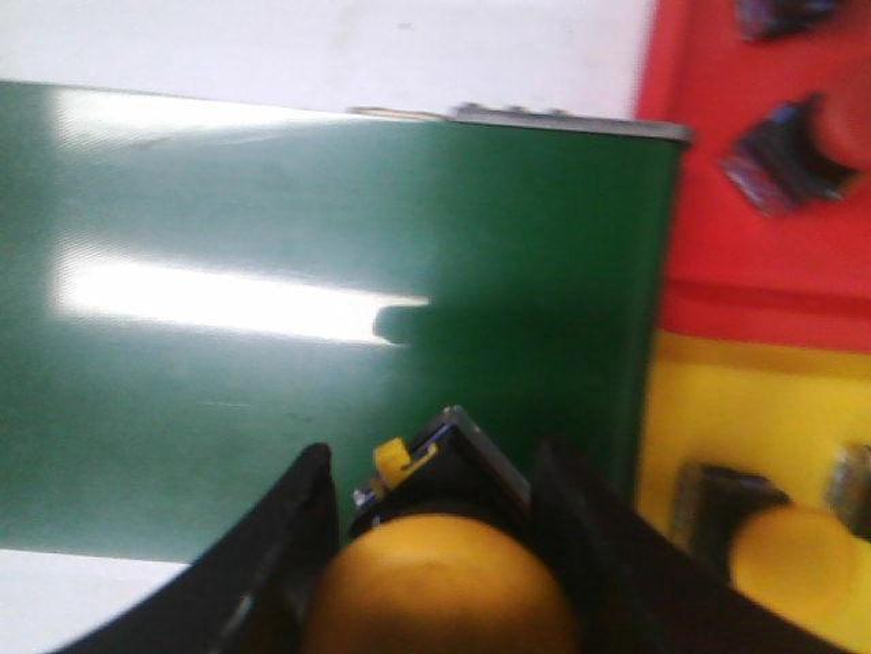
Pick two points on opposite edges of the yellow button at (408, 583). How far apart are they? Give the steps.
Actual size ≈ 3.0 cm
Endpoints: (320, 583), (555, 583)
Size in pixels = 555 − 320 = 235 px
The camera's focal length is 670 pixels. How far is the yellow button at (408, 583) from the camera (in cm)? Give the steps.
Distance = focal length × actual size / size in pixels = 670 × 3.0 / 235 = 8.6 cm
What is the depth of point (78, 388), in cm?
21.5
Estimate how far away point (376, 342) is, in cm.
21.5
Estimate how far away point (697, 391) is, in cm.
27.9
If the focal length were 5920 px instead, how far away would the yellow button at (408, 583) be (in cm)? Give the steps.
Distance = focal length × actual size / size in pixels = 5920 × 3.0 / 235 = 75.6 cm
